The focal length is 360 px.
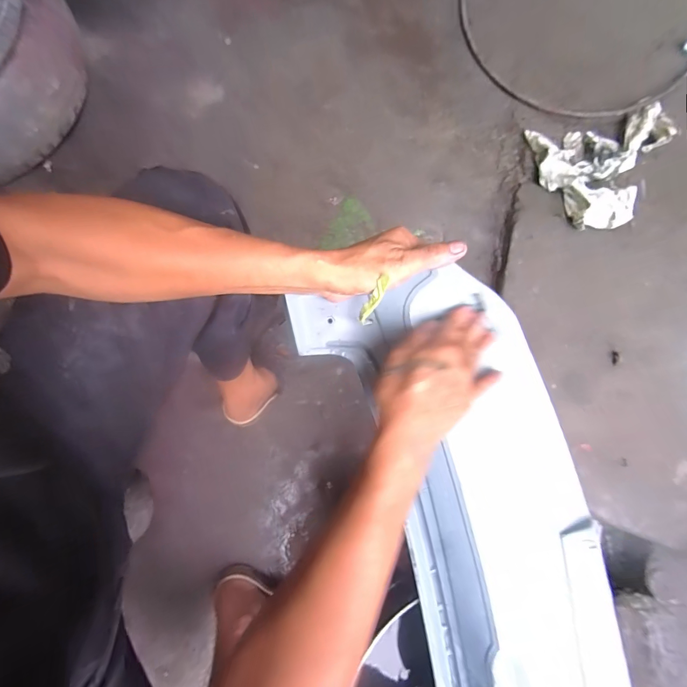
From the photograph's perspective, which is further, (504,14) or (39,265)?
(504,14)

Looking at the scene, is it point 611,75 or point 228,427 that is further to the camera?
point 611,75

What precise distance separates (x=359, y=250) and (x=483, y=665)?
41.5 cm

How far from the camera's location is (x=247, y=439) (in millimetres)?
757

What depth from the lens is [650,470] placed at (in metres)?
0.754

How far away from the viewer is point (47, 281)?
0.967 ft

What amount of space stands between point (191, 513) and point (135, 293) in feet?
1.868

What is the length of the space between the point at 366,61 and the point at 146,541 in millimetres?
1215

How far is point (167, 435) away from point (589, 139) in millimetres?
1178

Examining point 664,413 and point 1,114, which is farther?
point 664,413

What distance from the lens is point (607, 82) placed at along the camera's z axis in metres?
0.910

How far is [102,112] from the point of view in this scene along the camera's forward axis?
82.2cm

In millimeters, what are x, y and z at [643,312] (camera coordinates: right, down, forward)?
(668, -71, 811)

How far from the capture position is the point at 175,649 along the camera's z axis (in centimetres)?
68.6

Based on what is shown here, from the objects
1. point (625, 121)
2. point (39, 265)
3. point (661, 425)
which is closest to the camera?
point (39, 265)

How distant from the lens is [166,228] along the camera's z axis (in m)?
0.301

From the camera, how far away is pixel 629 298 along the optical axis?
0.810 m

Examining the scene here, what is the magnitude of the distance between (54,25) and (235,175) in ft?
1.436

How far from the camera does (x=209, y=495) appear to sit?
0.735 metres

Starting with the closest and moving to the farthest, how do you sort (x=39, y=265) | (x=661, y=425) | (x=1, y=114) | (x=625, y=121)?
(x=39, y=265)
(x=1, y=114)
(x=661, y=425)
(x=625, y=121)

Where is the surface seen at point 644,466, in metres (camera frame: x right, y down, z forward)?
(0.620, 0.253, 0.754)

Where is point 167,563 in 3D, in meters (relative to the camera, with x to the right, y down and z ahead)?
(-0.337, 0.419, 0.699)

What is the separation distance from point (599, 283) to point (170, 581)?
107.8 cm
